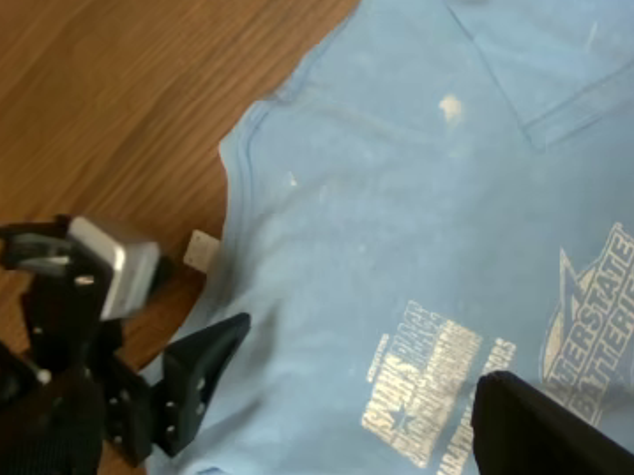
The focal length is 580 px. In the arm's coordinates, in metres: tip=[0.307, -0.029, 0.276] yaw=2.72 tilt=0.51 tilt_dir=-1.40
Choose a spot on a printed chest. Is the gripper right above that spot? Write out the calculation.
Printed chest: pixel (435, 378)
Going straight down, the gripper lands at: (423, 240)
Error right in the picture ≈ 0.008 m
Error up in the picture ≈ -0.089 m
Picture right, in the arm's axes = (cos(yaw), sin(yaw)) = (cos(2.72), sin(2.72)) = (-0.912, 0.409)
Picture up, in the arm's axes = (-sin(yaw), cos(yaw)) = (-0.409, -0.912)
Move = error right · picture right + error up · picture up = 0.008 · (-0.912, 0.409) + (-0.089) · (-0.409, -0.912) = (0.029, 0.084) m
Goal = tip + move = (0.307, -0.029) + (0.029, 0.084) = (0.336, 0.055) m
Distance to move = √(0.029² + 0.084²) = 0.089 m
Lined up (within 0.02 m)? 0.089 ≥ 0.02, so no
